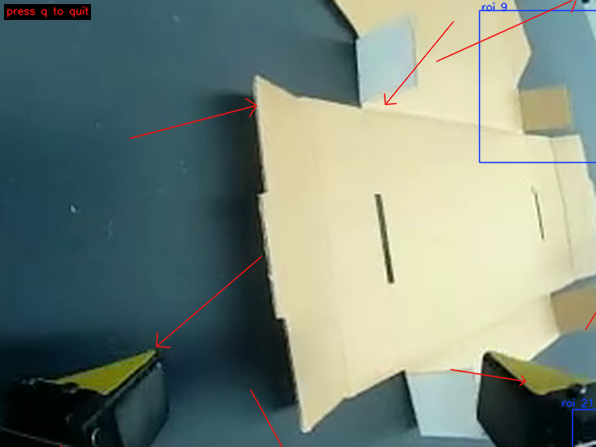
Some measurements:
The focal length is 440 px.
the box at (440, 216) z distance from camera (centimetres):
25.2
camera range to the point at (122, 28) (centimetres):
15.6
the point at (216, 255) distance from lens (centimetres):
17.0
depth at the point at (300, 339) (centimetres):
17.1
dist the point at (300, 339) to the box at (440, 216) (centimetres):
12.7
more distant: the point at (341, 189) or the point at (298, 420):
point at (341, 189)
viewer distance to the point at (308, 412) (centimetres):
16.9
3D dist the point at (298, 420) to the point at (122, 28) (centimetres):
18.1
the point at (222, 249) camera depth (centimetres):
17.2
